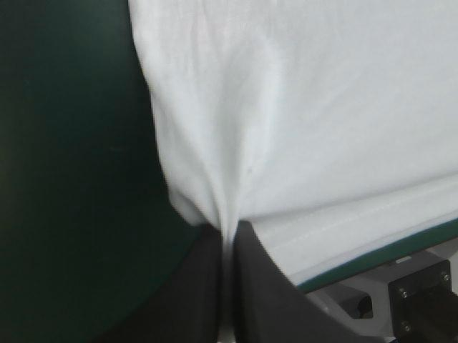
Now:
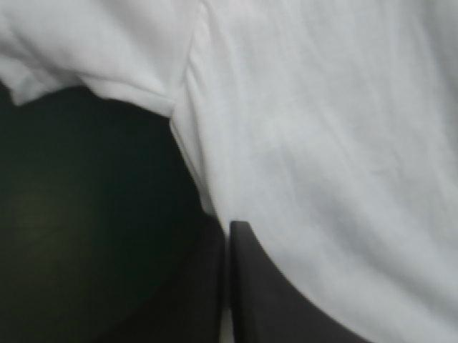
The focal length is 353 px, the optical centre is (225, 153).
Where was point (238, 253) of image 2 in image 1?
on the gripper
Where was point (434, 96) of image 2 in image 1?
out of view
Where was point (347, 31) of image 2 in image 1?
out of view
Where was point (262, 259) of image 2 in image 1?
on the gripper
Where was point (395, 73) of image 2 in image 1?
out of view
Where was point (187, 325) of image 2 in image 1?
on the gripper
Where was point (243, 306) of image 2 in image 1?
on the gripper
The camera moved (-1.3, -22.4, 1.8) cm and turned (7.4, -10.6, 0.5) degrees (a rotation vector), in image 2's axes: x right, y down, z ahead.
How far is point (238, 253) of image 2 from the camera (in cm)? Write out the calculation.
Match in image 1: it moves with the camera, so can't triangulate
Estimated depth ≈ 9.4 cm
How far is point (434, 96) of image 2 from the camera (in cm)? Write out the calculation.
Match in image 1: out of view, so can't triangulate
Estimated depth ≈ 14.7 cm
